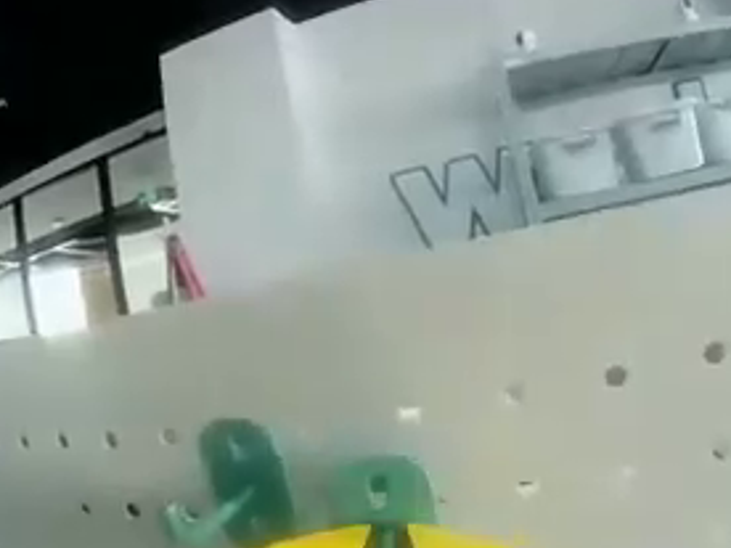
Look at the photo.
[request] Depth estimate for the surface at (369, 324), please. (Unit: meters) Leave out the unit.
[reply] 0.14
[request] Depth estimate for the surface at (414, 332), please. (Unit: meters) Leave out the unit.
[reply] 0.14
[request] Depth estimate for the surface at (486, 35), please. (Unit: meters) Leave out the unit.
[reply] 2.48
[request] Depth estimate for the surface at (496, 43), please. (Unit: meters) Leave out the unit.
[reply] 2.47
